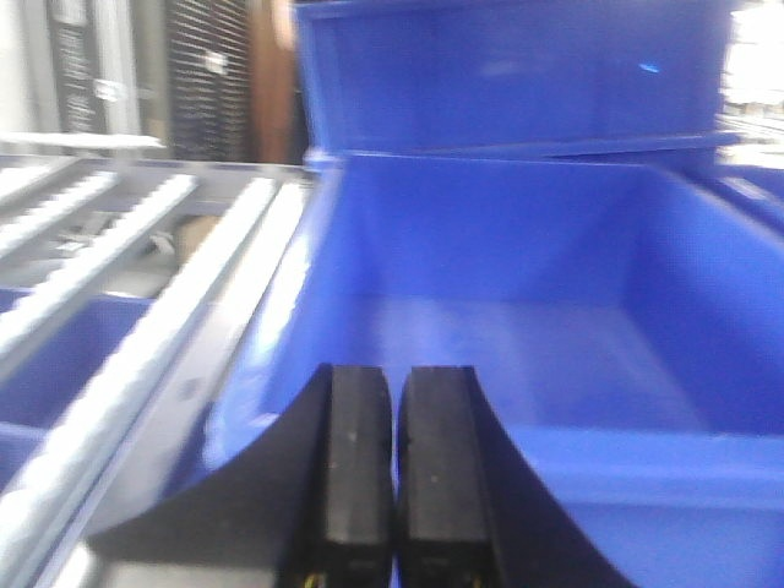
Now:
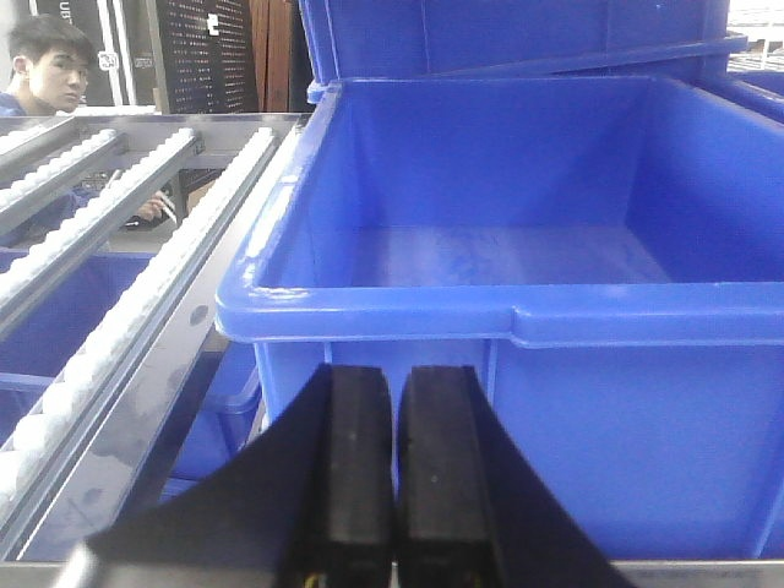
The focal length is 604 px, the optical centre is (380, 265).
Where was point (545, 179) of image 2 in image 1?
[542, 258]
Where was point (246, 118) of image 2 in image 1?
[247, 167]
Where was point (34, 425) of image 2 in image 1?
[20, 505]
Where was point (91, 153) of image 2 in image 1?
[90, 196]
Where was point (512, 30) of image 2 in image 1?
[515, 114]
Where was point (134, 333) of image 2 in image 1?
[125, 401]
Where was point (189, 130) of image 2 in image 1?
[189, 177]
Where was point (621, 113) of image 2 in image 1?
[618, 199]
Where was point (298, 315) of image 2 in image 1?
hidden
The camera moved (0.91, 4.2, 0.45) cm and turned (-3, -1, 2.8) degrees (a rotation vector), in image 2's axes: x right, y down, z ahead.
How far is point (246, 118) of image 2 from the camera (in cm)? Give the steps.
Match in image 1: (247, 167)
Lens distortion: small
With the camera's turn undone = (247, 167) rotated by (3, 1, -2.8) degrees = (251, 141)
Disparity in y = 141 - 118 = 23 px
Pixels from centre = 141 - 265 = -124 px
Depth = (focal length × move down - pixels from centre × move ahead) / disparity = (604 × 4.2 - (-124) × 0.45) / 23 = (2536.8 - (-55.8)) / 23 = 2592.6 / 23 = 112.7 cm
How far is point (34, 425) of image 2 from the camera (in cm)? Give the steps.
Match in image 1: (20, 505)
Lens distortion: small
With the camera's turn undone = (20, 505) rotated by (3, 1, -2.8) degrees = (52, 483)
Disparity in y = 483 - 425 = 58 px
Pixels from centre = 483 - 265 = 218 px
Depth = (focal length × move down - pixels from centre × move ahead) / disparity = (604 × 4.2 - 218 × 0.45) / 58 = (2536.8 - 98.1) / 58 = 2438.7 / 58 = 42.0 cm
